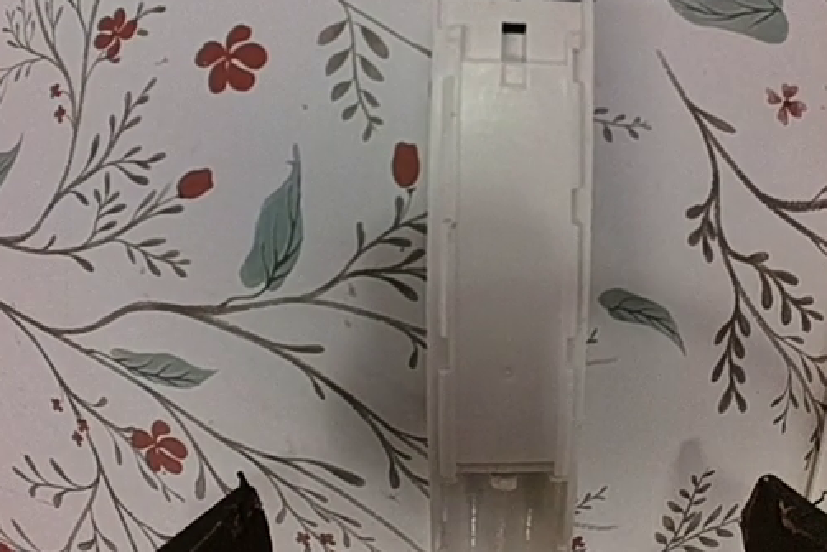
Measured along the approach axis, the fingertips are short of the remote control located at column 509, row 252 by 2.4cm.
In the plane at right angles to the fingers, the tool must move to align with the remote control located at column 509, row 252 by 0.1cm right and 4.3cm up.
